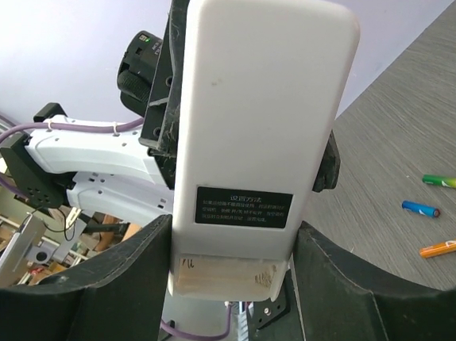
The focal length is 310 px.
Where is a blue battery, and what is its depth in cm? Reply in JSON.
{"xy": [416, 208], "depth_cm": 34.6}
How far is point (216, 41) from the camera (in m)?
0.10
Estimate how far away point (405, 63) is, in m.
0.54
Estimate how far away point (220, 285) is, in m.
0.14
